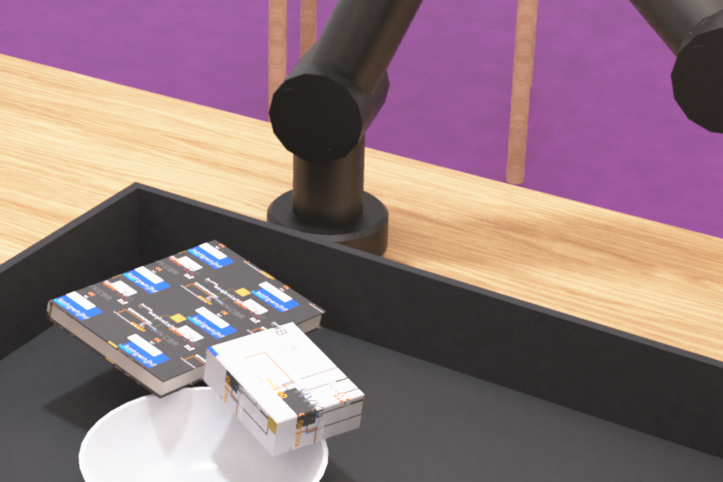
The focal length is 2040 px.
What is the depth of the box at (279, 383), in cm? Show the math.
True size: about 9.4 cm
Edges: (239, 338), (328, 437)
Apparent size = sqrt((328 - 239)^2 + (437 - 338)^2) = 133 px
Distance = focal length * true size / apparent size = 2040 * 9.4 / 133 = 144.2 cm
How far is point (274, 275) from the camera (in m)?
1.587
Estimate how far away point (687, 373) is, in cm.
142.3
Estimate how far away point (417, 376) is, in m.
1.523
